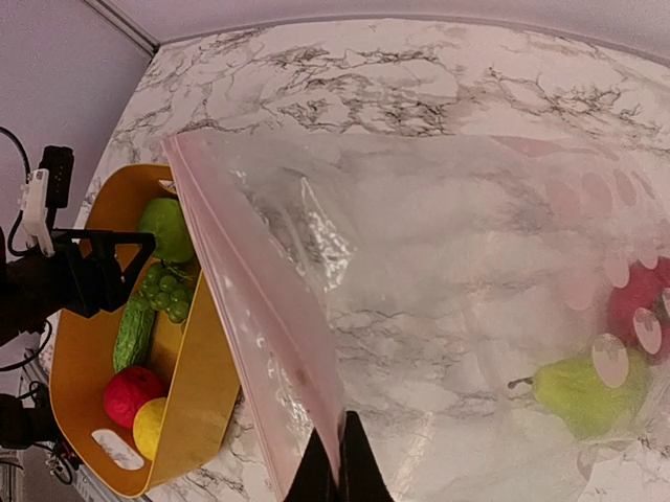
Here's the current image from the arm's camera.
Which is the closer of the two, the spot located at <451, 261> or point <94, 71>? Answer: The spot located at <451, 261>.
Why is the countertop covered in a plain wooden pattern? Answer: It isn't wooden; the surface has a white marble pattern with dark veins.
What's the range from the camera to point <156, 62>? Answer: Around 0.61 m.
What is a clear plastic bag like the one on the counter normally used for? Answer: Holding or carrying items
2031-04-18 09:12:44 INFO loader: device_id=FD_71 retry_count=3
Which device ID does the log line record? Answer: The log line records the device ID FD_71.
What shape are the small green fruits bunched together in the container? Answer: They are small and round, like little balls.
